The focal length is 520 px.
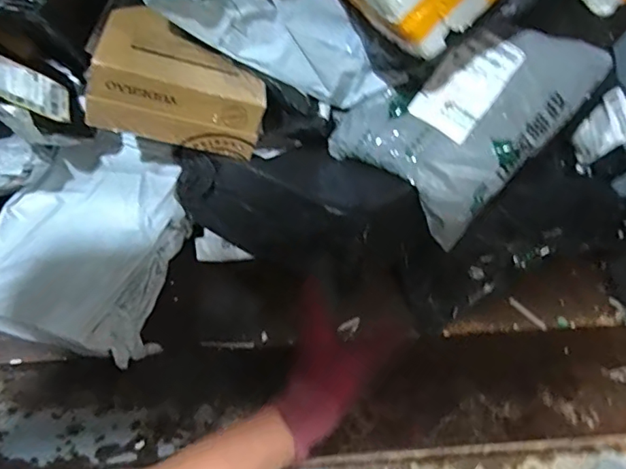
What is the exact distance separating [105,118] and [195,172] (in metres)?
0.14

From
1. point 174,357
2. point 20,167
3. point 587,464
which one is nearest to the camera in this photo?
point 587,464

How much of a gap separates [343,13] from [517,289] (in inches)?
17.49

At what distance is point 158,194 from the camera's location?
2.254 feet

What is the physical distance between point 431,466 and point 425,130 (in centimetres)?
36.8

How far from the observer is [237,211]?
0.68 m

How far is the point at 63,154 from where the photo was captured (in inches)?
27.28

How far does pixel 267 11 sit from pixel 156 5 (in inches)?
4.86

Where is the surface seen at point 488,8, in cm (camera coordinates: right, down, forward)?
(17.9, -23.2, 54.2)

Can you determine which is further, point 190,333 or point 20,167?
point 190,333

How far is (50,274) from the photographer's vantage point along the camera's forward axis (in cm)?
61.1

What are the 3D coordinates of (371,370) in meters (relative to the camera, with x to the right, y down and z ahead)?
(0.069, 0.165, 0.631)

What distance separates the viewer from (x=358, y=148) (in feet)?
2.10

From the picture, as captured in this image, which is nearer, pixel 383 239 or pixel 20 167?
pixel 20 167

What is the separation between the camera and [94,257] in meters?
0.63

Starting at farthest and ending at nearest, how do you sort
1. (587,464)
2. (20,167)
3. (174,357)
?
1. (174,357)
2. (20,167)
3. (587,464)

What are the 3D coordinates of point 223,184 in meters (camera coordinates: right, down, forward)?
(-0.116, -0.064, 0.661)

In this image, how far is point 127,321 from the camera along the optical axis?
0.65m

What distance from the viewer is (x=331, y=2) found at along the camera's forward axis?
1.985 feet

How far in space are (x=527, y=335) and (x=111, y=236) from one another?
0.56 meters

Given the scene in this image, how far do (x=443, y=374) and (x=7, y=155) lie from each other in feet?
1.92

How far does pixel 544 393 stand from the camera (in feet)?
1.95

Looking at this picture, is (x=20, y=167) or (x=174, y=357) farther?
(x=174, y=357)
